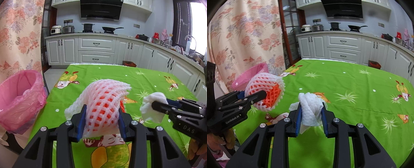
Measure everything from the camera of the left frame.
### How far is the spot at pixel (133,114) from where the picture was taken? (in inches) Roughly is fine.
9 inches

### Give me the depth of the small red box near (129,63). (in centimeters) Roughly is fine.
162 centimeters

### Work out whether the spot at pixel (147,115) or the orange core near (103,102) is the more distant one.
the spot at pixel (147,115)

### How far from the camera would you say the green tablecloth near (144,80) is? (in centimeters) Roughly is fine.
40 centimeters

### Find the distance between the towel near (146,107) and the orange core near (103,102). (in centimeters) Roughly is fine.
10 centimeters

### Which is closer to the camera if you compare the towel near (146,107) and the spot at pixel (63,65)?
the towel near (146,107)

